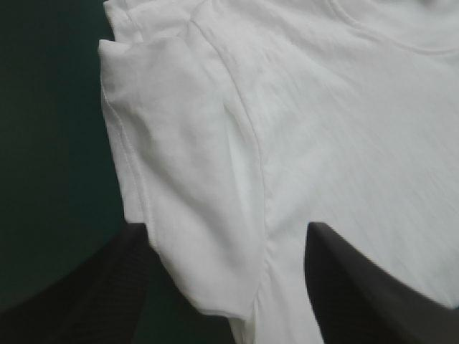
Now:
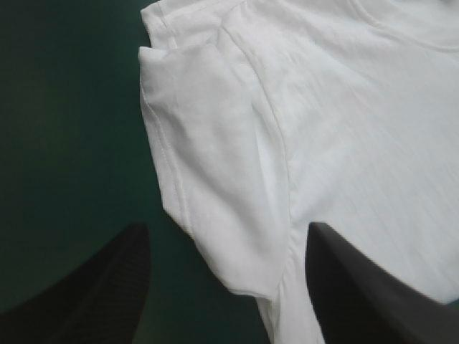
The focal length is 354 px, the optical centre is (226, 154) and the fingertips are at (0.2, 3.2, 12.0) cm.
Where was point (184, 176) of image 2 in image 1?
[149, 183]
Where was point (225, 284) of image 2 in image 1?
[193, 303]
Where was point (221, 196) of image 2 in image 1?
[189, 205]
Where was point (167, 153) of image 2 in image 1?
[130, 158]
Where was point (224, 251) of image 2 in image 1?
[193, 266]
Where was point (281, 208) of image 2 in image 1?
[256, 217]
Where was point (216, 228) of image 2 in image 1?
[183, 241]
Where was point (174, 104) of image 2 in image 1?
[138, 102]
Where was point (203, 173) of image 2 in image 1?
[170, 179]
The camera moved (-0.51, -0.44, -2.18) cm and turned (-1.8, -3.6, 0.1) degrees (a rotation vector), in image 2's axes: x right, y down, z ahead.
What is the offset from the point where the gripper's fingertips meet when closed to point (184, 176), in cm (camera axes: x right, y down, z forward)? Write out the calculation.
Same point in image 1: (149, 183)
Lens distortion: small
With the camera's turn undone = (149, 183) rotated by (1.8, 3.6, -0.1) degrees = (172, 172)
Shift in x = 172 − 184 = -12 px
Pixels from centre = 172 − 226 = -54 px
Depth = (focal length × move right − pixels from centre × move ahead) / shift = (354 × (-0.51) − (-54) × (-2.18)) / (-12) = (-180.54 − 117.72) / (-12) = -298.26 / (-12) = 24.9 cm
Right of the camera = (x − centre x) × depth / focal length = (184 − 226) × 24.9 / 354 = -3.0 cm
Down from the camera = (y − centre y) × depth / focal length = (176 − 154) × 24.9 / 354 = 1.5 cm
Offset = (right, down, depth) − fingertips = (-3.0, 1.5, 24.9) − (0.2, 3.2, 12.0) = (-3.2, -1.7, 12.9) cm
Would closing now pinch that exact spot? no
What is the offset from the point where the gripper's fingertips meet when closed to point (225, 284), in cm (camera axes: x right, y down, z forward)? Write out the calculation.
Same point in image 1: (193, 303)
Lens distortion: small
With the camera's turn undone = (193, 303) rotated by (1.8, 3.6, -0.1) degrees = (216, 290)
Shift in x = 216 − 225 = -9 px, too small to triangulate
Depth ≈ 22.6 cm
Right of the camera = (x − centre x) × depth / focal length = (225 − 226) × 22.6 / 354 = -0.1 cm
Down from the camera = (y − centre y) × depth / focal length = (284 − 154) × 22.6 / 354 = 8.3 cm
Offset = (right, down, depth) − fingertips = (-0.1, 8.3, 22.6) − (0.2, 3.2, 12.0) = (-0.3, 5.1, 10.6) cm
Would closing now pinch that exact spot? no
